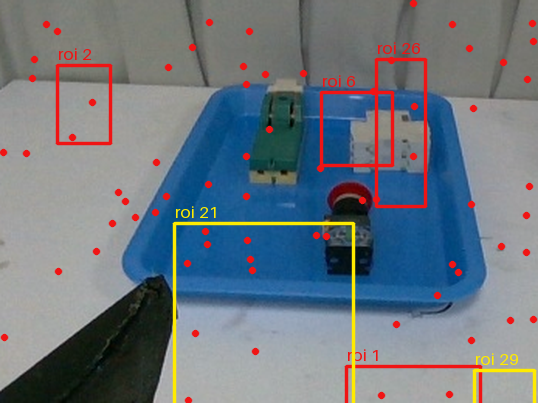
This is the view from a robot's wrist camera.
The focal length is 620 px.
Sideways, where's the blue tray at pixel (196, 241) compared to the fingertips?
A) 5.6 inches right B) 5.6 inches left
B)
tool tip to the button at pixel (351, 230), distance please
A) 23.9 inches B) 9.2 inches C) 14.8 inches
C)
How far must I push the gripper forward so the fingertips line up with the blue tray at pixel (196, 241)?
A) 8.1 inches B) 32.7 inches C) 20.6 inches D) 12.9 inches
D)
